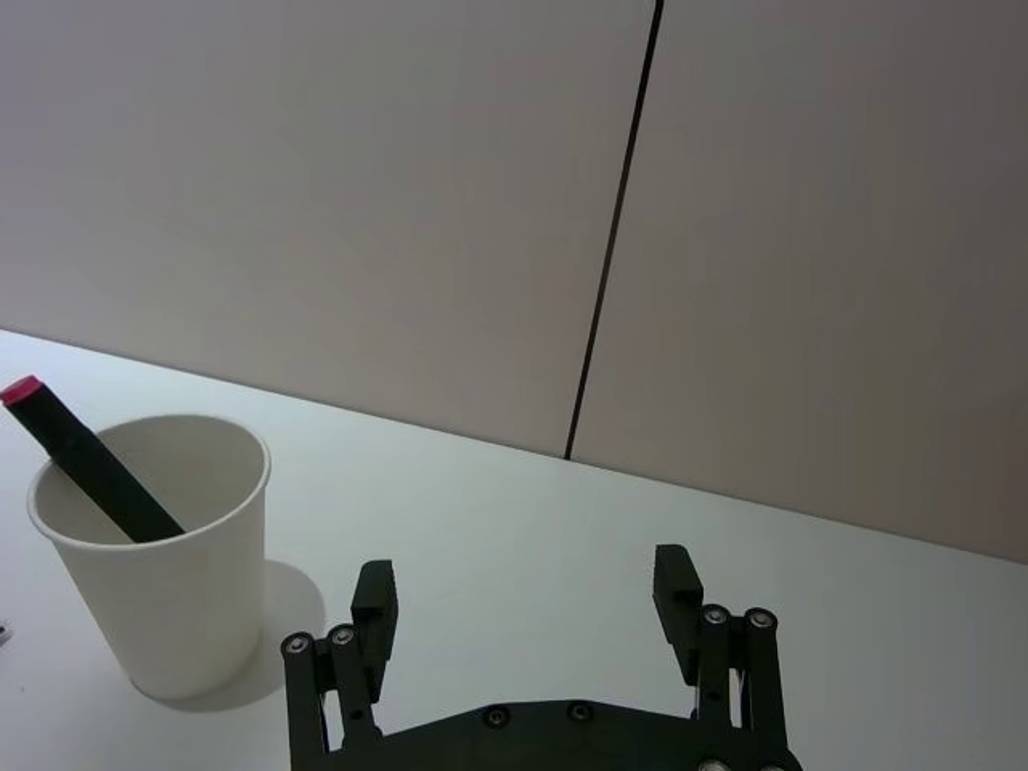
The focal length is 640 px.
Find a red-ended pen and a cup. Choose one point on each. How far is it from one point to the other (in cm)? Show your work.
Red-ended pen: pixel (73, 445), depth ≈ 26.1 cm
Cup: pixel (177, 603), depth ≈ 25.6 cm
Offset in the image plane ≈ 7.9 cm
Depth offset = 26.1 − 25.6 = 0.5 cm
Distance = √(offset in the image plane² + depth offset²) = √(7.9² + 0.5²) = 7.9 cm
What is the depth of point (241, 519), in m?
0.261
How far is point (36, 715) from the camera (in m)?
0.297
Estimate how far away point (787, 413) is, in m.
0.439
